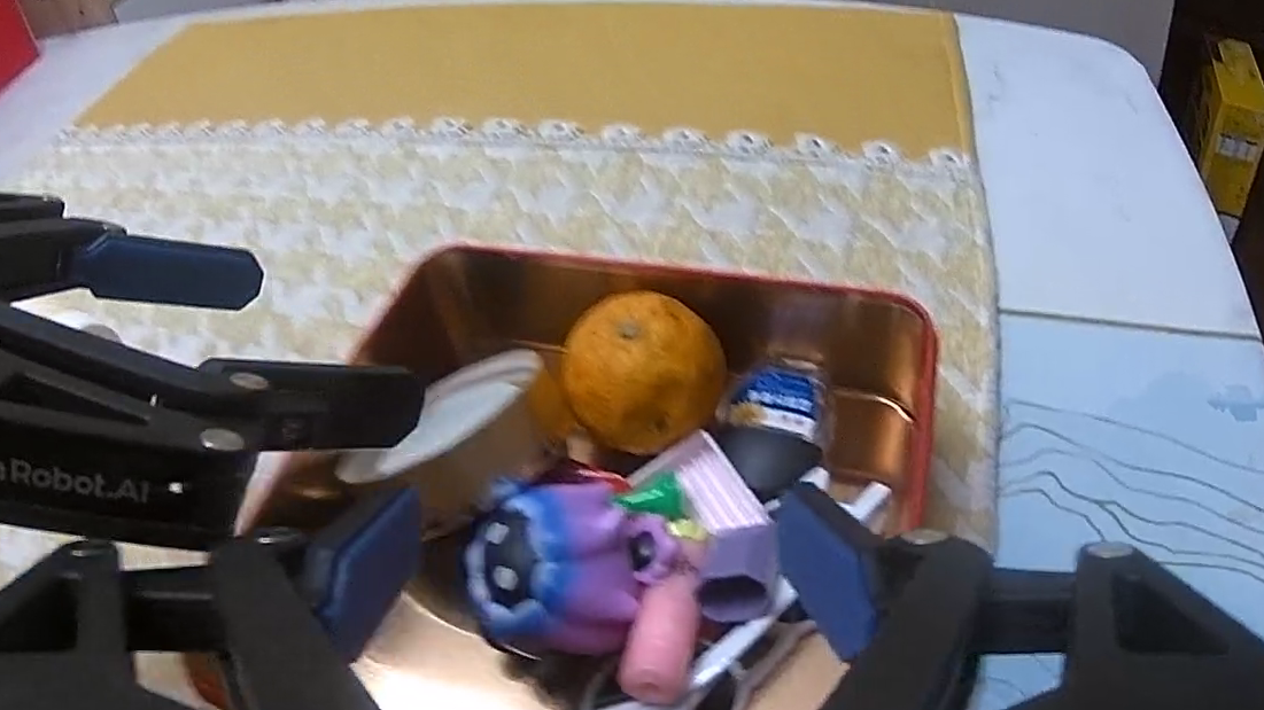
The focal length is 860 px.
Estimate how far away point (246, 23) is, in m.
0.698
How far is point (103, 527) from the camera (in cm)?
11.4
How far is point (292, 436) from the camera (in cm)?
15.9
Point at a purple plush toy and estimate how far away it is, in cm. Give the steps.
Location: (560, 564)
Opposite edges: (572, 484), (572, 652)
Span in the image = 652 - 484 = 168 px
True span ≈ 4.7 cm
Distance from the camera = focal length × true span / span in the image = 860 × 4.7 / 168 = 24.1 cm
